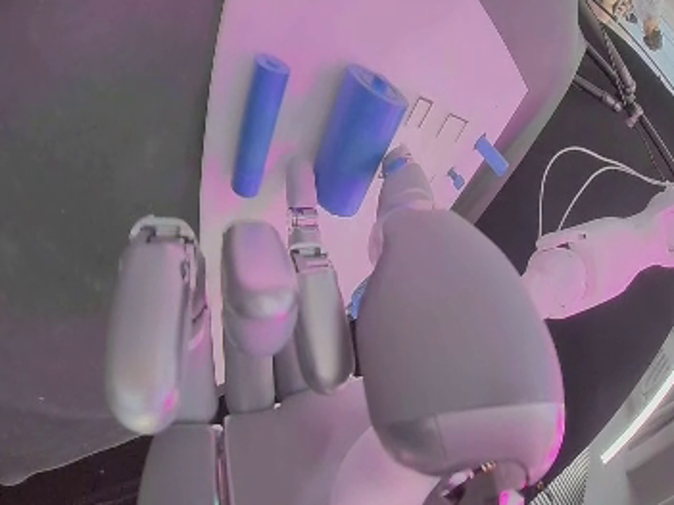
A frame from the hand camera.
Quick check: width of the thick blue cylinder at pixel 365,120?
Approx. 3.0 centimetres.
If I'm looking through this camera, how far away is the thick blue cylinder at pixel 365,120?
Approx. 11.2 centimetres.
